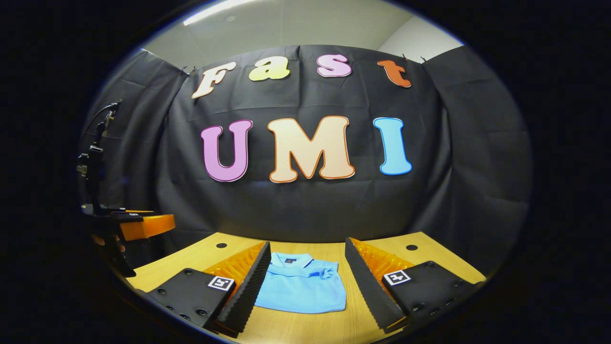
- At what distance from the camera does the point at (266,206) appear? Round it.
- 25 inches
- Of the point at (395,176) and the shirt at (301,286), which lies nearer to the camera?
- The shirt at (301,286)
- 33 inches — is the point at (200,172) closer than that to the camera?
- Yes
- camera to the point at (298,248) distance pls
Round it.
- 23 inches
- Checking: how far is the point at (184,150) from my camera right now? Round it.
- 22 inches
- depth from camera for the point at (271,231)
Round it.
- 25 inches
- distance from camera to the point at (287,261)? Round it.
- 19 inches
